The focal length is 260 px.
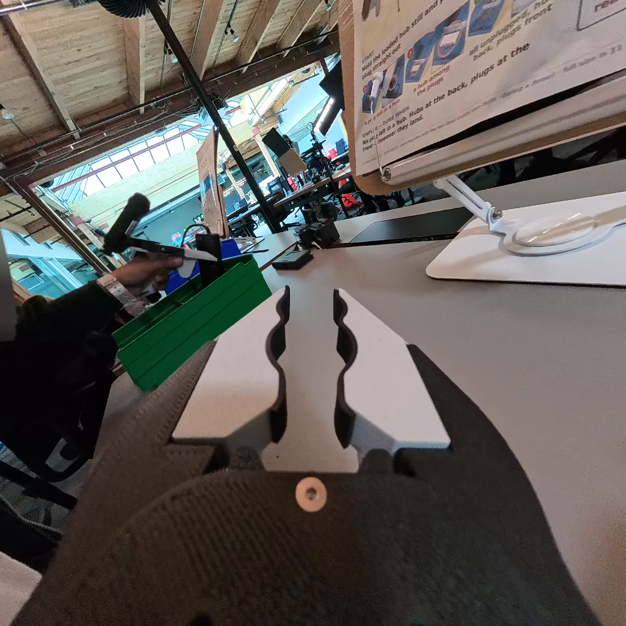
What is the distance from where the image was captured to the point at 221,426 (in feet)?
0.216

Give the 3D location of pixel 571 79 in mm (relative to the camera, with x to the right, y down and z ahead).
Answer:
(145, -132, 148)

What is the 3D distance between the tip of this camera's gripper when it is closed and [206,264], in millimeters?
487

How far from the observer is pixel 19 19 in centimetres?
241.8

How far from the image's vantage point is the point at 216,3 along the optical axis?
3720mm

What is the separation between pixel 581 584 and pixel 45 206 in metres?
6.895

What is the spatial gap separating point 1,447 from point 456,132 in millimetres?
3988

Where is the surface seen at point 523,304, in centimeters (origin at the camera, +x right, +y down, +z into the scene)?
(18.9, -0.7, 23.5)

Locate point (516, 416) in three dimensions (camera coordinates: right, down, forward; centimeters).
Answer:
(13.0, 6.6, 16.8)

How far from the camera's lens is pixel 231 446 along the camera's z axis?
63 mm

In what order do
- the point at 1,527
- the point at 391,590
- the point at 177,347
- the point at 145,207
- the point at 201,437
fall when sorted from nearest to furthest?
1. the point at 391,590
2. the point at 201,437
3. the point at 1,527
4. the point at 177,347
5. the point at 145,207

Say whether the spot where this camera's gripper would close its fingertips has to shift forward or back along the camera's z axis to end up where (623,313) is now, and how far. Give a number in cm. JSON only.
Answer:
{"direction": "forward", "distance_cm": 3.4}

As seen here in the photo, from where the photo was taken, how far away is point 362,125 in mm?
287

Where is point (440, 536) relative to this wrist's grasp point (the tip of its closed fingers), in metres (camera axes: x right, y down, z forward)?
(0.022, 0.053, -0.108)

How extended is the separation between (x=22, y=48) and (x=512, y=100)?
5.043 m

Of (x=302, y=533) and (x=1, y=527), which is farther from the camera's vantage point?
(x=1, y=527)

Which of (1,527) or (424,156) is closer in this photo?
(424,156)

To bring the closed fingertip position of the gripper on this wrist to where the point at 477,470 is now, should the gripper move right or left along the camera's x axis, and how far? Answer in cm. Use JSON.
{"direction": "right", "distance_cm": 3.6}

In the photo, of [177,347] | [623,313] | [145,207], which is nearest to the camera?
[623,313]

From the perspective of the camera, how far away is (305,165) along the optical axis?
2561mm

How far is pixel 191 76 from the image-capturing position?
1318 mm

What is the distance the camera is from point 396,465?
65 millimetres

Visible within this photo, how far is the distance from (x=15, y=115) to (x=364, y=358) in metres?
6.372

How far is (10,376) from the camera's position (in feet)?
2.341

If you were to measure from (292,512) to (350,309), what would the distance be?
0.256 ft

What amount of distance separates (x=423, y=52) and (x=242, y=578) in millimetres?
328

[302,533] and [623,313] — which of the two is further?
[623,313]
